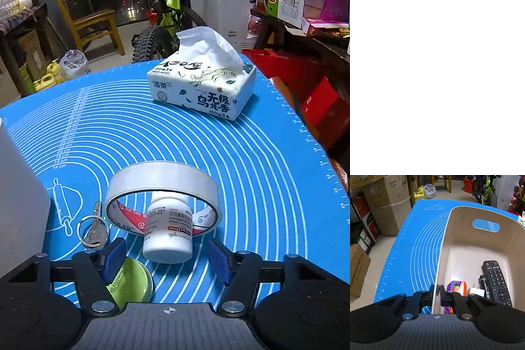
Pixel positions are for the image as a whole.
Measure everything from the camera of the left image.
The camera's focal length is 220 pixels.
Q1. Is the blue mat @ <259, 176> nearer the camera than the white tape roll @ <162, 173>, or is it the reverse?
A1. Closer: the white tape roll

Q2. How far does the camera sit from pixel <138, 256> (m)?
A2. It's 0.184m away.

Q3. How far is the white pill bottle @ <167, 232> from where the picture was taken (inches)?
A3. I'd estimate 5.9in.

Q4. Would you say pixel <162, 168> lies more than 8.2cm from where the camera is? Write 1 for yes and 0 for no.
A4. 1

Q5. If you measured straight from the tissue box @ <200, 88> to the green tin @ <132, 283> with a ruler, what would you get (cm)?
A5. 23.1cm

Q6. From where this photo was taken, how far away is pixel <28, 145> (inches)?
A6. Depth: 12.2in.

